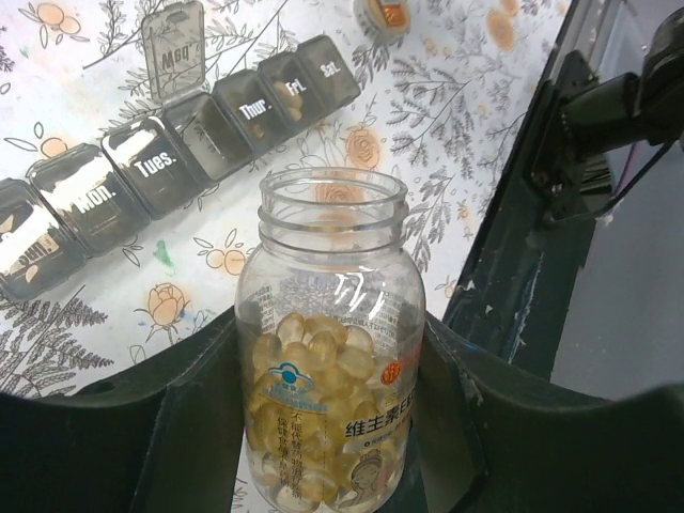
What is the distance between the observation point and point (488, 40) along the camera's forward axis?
1.199 ft

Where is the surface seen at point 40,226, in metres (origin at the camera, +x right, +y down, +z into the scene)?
(-0.106, -0.012, 0.150)

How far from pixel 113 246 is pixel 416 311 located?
0.124m

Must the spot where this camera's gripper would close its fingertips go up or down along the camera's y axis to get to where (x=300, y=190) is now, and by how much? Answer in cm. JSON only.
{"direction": "up", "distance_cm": 3.6}

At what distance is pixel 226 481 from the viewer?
0.353 ft

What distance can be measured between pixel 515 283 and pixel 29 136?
33.1cm

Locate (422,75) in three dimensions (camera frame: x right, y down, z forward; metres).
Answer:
(0.066, -0.138, 0.310)

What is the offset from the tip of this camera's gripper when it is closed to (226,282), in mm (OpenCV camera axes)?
(-52, -7, 59)

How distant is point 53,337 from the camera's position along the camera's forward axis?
0.167m

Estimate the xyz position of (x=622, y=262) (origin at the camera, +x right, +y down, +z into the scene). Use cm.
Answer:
(31.6, 0.2, 45.3)

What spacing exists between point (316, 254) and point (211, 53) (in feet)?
0.581

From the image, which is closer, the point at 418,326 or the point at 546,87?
the point at 418,326

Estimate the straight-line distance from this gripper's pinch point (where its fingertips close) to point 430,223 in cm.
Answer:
16.5

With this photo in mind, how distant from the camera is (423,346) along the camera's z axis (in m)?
0.109

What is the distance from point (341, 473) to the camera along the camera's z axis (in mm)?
106

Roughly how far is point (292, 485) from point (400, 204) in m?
0.078

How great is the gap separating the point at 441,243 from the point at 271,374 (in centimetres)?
22.1

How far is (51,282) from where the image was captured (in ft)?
0.496

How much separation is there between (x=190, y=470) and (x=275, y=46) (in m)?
0.232

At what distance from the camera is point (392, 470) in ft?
0.378

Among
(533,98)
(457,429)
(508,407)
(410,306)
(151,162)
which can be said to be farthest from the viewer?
(533,98)

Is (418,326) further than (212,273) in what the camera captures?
No

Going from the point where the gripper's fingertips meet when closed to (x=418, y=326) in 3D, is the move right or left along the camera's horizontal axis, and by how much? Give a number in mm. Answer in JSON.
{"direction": "right", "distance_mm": 23}

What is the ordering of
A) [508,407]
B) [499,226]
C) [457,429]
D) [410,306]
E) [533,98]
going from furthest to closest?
1. [533,98]
2. [499,226]
3. [410,306]
4. [457,429]
5. [508,407]

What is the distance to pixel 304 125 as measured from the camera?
220mm

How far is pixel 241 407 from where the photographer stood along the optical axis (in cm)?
12.2

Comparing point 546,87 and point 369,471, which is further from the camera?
point 546,87
